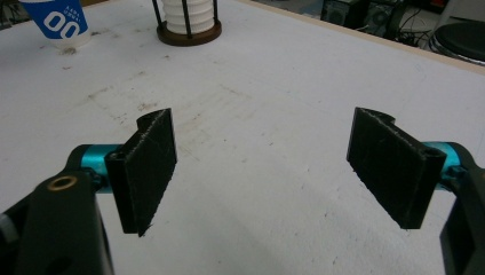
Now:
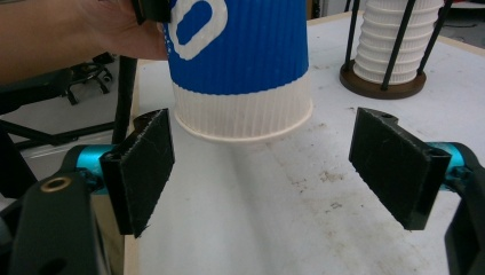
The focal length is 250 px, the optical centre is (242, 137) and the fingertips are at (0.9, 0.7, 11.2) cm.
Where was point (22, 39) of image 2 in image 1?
out of view
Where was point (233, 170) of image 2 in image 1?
[57, 124]
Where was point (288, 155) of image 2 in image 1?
[111, 100]
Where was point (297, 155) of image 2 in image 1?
[119, 98]
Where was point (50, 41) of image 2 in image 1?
out of view
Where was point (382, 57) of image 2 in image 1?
[180, 11]
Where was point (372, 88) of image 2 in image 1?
[181, 38]
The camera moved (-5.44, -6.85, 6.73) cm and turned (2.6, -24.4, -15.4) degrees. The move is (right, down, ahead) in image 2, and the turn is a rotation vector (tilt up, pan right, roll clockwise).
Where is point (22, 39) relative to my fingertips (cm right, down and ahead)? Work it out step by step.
In image 1: out of view, so can't triangulate
Depth ≈ 23.5 cm
Right of the camera ≈ -20.9 cm
Down from the camera ≈ -9.3 cm
From the fingertips = (right, down, depth) - fingertips = (-20.9, -9.3, 23.5) - (0.9, 0.7, 11.2) = (-21.8, -10.0, 12.3) cm
If I closed now, would that point be between the fingertips? no
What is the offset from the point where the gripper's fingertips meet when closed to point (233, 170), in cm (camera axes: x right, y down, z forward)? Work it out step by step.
In image 1: (57, 124)
Lens distortion: small
With the camera's turn undone = (57, 124) rotated by (-2.6, 24.4, 15.4) degrees = (194, 109)
Shift in y = 109 - 170 = -61 px
Pixels from centre = 109 - 137 = -28 px
Depth = (focal length × move down - pixels from centre × move ahead) / shift = (250 × (-6.85) - (-28) × 6.73) / (-61) = (-1712.5 - (-188.44)) / (-61) = -1524.06 / (-61) = 25.0 cm
Right of the camera = (x - centre x) × depth / focal length = (233 - 242) × 25.0 / 250 = -0.9 cm
Down from the camera = (y - centre y) × depth / focal length = (170 - 137) × 25.0 / 250 = 3.3 cm
From the fingertips = (right, down, depth) - fingertips = (-0.9, 3.3, 25.0) - (0.9, 0.7, 11.2) = (-1.8, 2.6, 13.8) cm
If I closed now, would that point be between the fingertips? no
